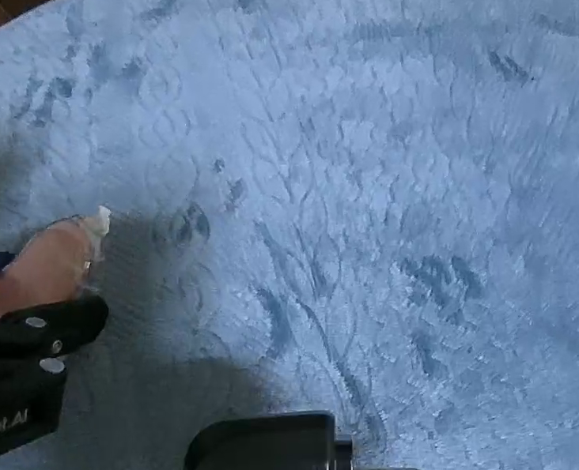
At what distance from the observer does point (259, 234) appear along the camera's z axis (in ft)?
0.660

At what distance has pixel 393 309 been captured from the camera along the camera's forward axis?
18.2 centimetres

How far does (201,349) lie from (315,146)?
0.328 feet

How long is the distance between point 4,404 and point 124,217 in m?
0.125

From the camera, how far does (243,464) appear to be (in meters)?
0.095

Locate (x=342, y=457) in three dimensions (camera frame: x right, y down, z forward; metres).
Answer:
(0.011, 0.046, 0.094)

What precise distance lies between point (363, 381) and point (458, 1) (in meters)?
0.217

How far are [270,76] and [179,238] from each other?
0.094 m

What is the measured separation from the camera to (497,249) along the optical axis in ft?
0.612

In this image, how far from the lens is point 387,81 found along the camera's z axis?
22.6 cm

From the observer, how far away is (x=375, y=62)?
23.2cm

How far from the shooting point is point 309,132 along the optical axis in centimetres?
21.9

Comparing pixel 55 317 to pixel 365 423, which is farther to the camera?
pixel 365 423

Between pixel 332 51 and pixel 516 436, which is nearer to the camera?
pixel 516 436

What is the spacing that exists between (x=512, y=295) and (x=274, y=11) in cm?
19.4

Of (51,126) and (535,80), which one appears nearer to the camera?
(535,80)

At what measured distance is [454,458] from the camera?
6.15 inches

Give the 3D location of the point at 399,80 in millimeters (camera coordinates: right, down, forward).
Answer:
(51, -78, 226)

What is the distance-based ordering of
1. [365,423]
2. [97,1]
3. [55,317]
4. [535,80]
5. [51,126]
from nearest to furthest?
[55,317]
[365,423]
[535,80]
[51,126]
[97,1]

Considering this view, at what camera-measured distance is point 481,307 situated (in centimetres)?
17.8

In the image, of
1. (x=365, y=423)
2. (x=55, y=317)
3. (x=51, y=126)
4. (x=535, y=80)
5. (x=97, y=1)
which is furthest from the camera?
(x=97, y=1)

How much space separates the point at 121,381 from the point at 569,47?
0.926 feet

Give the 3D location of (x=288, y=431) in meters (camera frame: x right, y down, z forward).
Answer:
(0.000, 0.041, 0.097)
